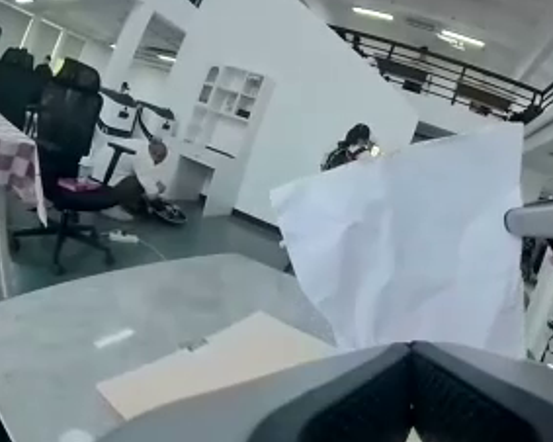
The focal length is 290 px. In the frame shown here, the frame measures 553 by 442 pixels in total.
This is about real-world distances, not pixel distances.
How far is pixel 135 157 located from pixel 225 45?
2.436m

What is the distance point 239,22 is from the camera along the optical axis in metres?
4.003

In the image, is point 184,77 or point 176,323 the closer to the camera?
point 176,323

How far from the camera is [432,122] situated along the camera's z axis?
4.122 meters

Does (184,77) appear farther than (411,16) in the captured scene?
No

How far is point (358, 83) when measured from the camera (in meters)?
3.422

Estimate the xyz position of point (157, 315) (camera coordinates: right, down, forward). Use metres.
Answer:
(-0.191, 0.145, 0.482)

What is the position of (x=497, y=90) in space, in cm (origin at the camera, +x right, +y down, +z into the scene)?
(377.6, -241.6, 395.4)

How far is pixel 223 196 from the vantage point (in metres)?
3.940

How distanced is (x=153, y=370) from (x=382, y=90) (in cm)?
373.9

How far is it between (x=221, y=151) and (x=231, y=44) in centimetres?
156.6

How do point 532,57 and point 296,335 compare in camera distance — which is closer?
point 296,335

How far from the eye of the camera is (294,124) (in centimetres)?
376.9

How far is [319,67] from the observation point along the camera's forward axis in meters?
3.588

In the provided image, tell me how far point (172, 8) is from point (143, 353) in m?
5.216

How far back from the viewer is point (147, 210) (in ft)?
10.338

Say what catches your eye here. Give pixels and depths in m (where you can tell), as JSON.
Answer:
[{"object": "envelope", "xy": [210, 362], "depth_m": 0.407}, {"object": "sheet", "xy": [405, 235]}]

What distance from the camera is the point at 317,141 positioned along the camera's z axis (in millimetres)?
3673
